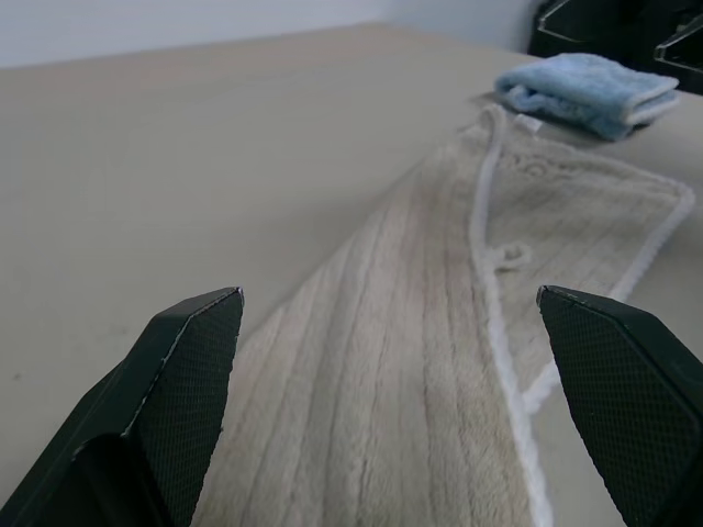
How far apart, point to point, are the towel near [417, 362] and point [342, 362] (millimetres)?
About 32 mm.
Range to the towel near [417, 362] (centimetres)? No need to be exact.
About 18 cm.
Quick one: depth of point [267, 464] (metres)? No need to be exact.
About 0.15 m.
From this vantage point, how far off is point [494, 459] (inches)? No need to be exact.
About 6 in.
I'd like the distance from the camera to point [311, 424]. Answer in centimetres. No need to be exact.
About 16 cm.
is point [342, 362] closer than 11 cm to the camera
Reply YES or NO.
NO.
